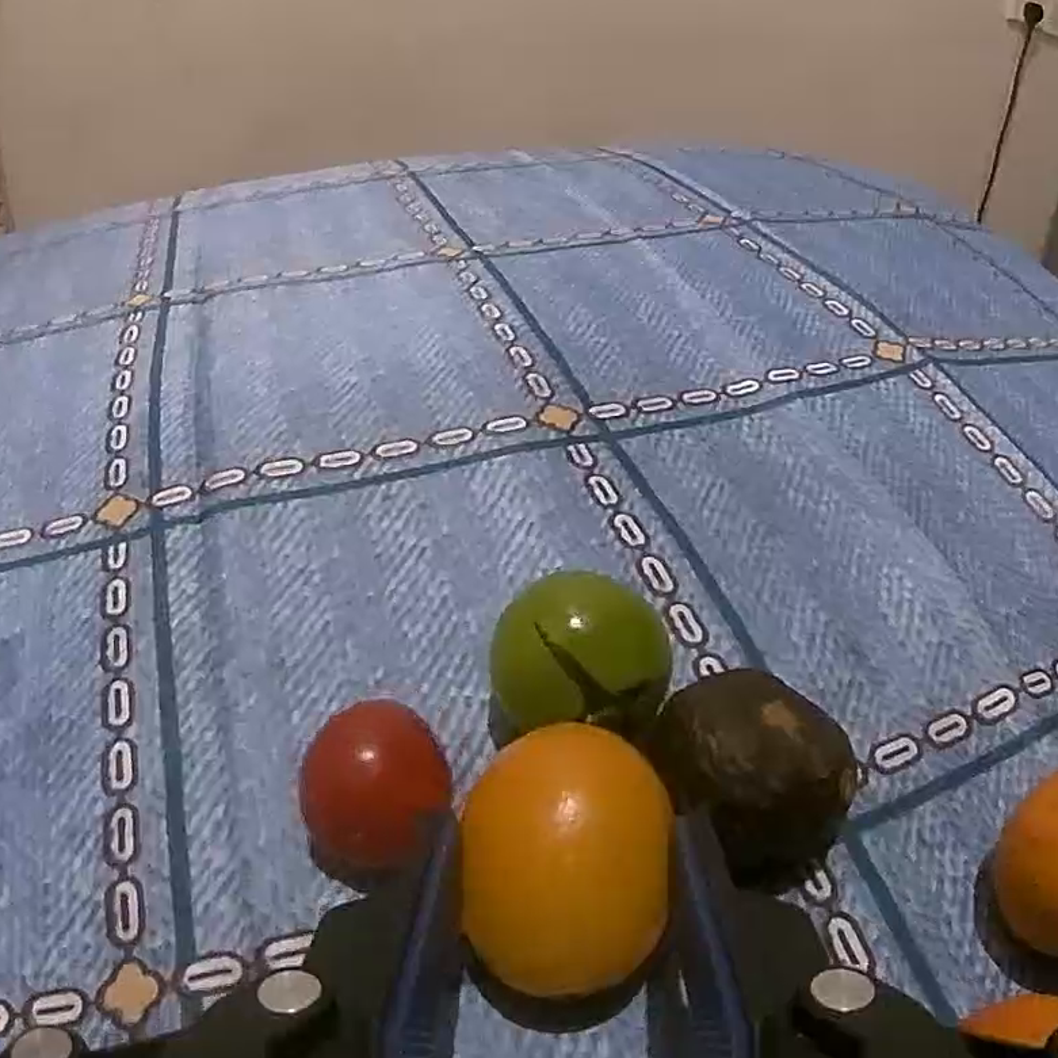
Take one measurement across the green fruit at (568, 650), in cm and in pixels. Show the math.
Physical size ≈ 3.3 cm
Edge pixels: (488, 663), (667, 636)
Apparent size = √((667 − 488)² + (663 − 636)²) = 181 px
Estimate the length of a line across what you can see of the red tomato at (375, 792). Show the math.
Physical size ≈ 2.7 cm
Edge pixels: (299, 811), (452, 773)
Apparent size = √((452 − 299)² + (811 − 773)²) = 158 px
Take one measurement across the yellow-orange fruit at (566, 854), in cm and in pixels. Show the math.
Physical size ≈ 4.4 cm
Edge pixels: (566, 720), (566, 1000)
Apparent size = 1000 − 720 = 280 px
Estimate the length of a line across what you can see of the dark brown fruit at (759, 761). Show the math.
Physical size ≈ 3.9 cm
Edge pixels: (701, 678), (825, 854)
Apparent size = √((825 − 701)² + (854 − 678)²) = 215 px
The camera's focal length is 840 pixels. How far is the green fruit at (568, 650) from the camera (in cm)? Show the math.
Distance = focal length × physical size / apparent size = 840 × 3.3 / 181 = 15.3 cm
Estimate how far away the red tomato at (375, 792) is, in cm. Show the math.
Distance = focal length × physical size / apparent size = 840 × 2.7 / 158 = 14.4 cm
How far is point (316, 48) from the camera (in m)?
0.806
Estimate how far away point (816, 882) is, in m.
0.148
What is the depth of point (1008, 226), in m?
1.233
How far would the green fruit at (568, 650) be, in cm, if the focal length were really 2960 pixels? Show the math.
Distance = focal length × physical size / apparent size = 2960 × 3.3 / 181 = 54.0 cm
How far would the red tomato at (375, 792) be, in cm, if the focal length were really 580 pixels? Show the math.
Distance = focal length × physical size / apparent size = 580 × 2.7 / 158 = 9.9 cm
